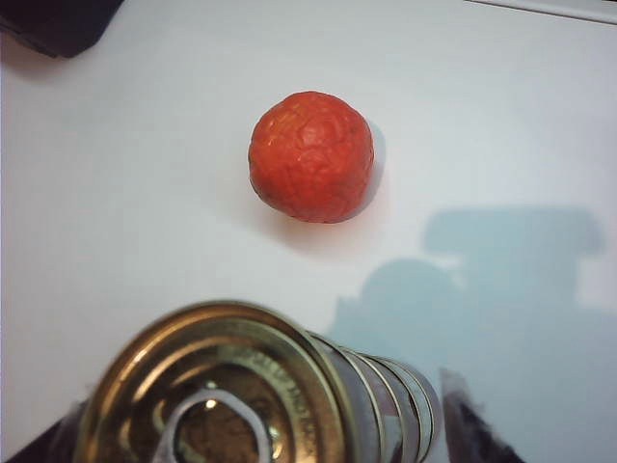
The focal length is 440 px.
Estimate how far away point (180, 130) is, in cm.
35.6
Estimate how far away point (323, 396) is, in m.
0.077
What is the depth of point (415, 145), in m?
0.275
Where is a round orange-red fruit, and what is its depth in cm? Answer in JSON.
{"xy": [310, 156], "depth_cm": 22.4}
